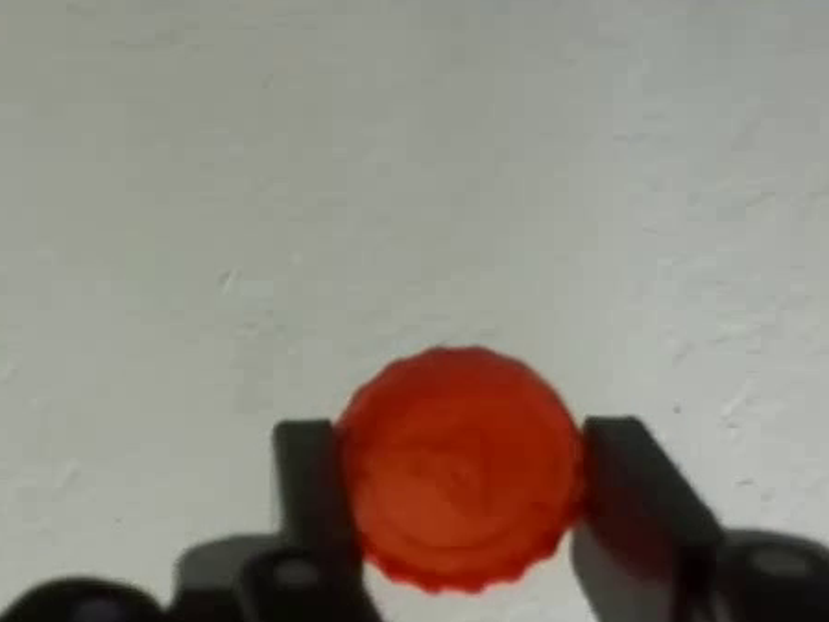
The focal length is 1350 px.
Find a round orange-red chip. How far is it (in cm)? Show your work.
Pixel: (456, 429)
Edge pixels: (435, 349), (491, 582)
Apparent size = √((491 − 435)² + (582 − 349)²) = 240 px
Actual size ≈ 2.8 cm
Depth = focal length × actual size / apparent size = 1350 × 2.8 / 240 = 15.7 cm
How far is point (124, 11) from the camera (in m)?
0.332
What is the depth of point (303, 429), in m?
0.162
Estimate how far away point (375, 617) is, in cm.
12.0
